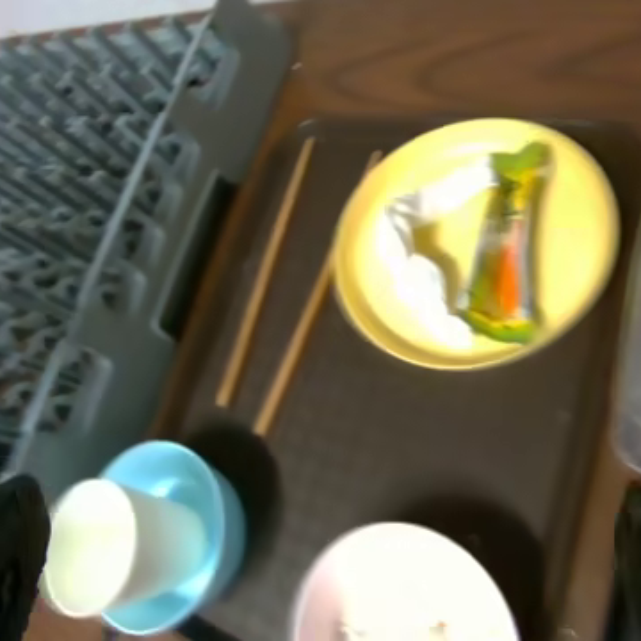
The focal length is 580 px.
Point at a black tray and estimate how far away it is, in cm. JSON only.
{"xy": [446, 451], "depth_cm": 36.0}
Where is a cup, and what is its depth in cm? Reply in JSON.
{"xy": [129, 536], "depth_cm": 33.4}
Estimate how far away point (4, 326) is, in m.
0.561
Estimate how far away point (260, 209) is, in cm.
49.8
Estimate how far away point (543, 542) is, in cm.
31.9
